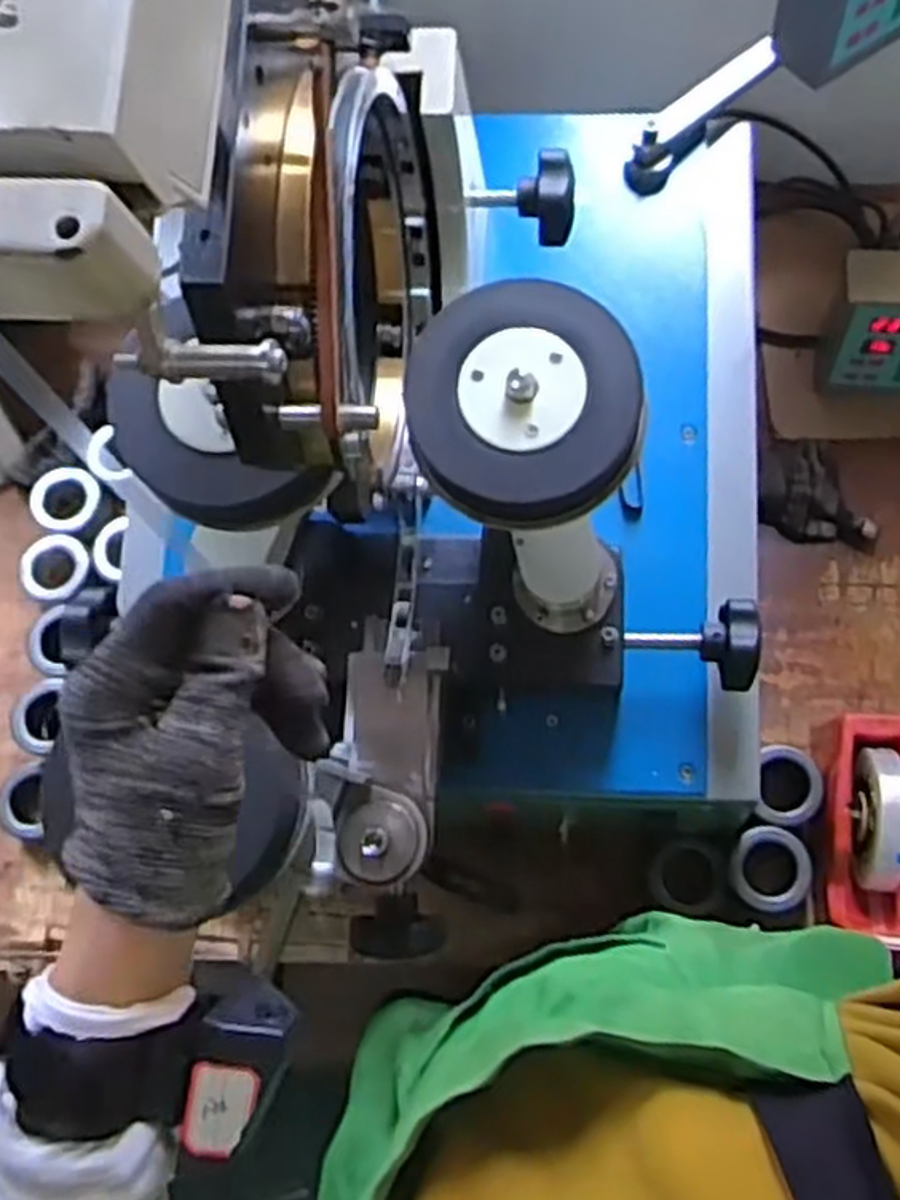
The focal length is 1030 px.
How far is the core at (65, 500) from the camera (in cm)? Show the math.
Opposite edges: (28, 500), (103, 500)
Actual span: about 7.5 cm
Apparent span = 103 - 28 = 75 px
Depth = focal length * actual span / apparent span = 1030 * 7.5 / 75 = 103.0 cm
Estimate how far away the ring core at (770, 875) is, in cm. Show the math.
Opposite edges: (770, 825), (770, 915)
Actual span: about 7.6 cm
Apparent span = 915 - 825 = 90 px
Depth = focal length * actual span / apparent span = 1030 * 7.6 / 90 = 87.0 cm
